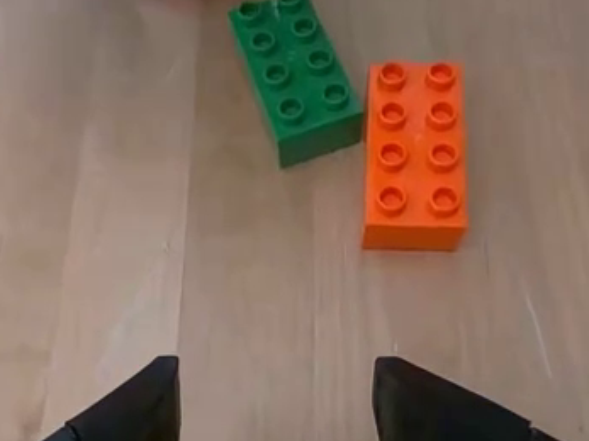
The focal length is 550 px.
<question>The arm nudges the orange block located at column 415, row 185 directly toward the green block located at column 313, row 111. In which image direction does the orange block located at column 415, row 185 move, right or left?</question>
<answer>Left.</answer>
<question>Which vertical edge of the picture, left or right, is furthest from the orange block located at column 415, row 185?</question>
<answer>Left.</answer>
